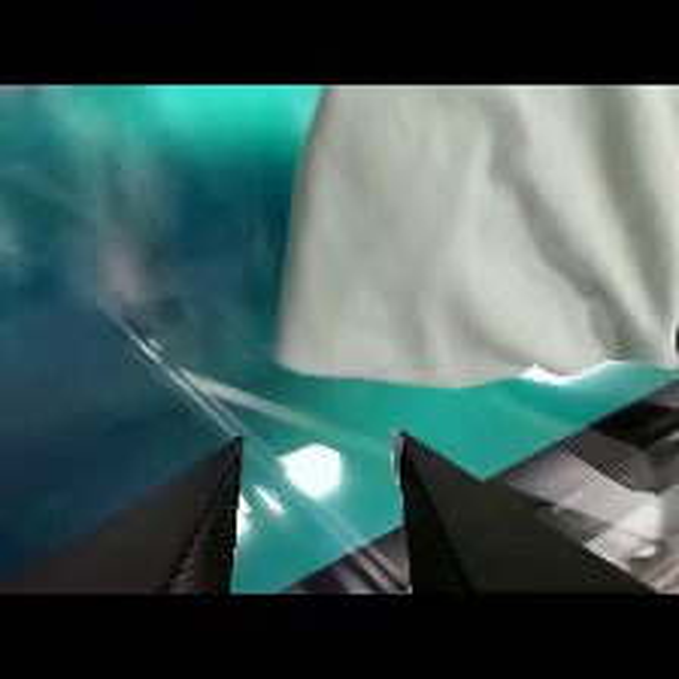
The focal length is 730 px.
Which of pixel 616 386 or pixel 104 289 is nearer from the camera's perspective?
pixel 104 289

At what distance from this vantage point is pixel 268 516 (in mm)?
325

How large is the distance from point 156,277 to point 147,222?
0.020 meters

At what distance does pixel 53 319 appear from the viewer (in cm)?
24.1

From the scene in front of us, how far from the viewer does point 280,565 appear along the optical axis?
340mm

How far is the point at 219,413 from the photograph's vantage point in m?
0.290

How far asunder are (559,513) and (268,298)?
264 millimetres

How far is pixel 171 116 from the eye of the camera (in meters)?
0.237

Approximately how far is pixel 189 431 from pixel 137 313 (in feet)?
0.183

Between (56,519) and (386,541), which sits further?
(386,541)

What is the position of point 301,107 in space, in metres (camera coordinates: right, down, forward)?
(-0.005, -0.087, 0.260)

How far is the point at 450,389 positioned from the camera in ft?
1.174

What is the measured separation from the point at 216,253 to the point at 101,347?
5.3 cm

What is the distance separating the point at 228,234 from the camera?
0.263m

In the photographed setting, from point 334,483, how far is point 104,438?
4.57 inches

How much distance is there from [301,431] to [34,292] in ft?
0.425

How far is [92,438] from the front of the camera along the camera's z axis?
0.265 m

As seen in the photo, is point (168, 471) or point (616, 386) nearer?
point (168, 471)

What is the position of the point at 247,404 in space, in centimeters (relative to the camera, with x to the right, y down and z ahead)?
(-2.8, 2.2, 29.6)

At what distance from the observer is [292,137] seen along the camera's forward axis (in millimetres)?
262

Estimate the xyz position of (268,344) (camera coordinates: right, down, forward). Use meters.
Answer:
(-0.019, -0.003, 0.290)
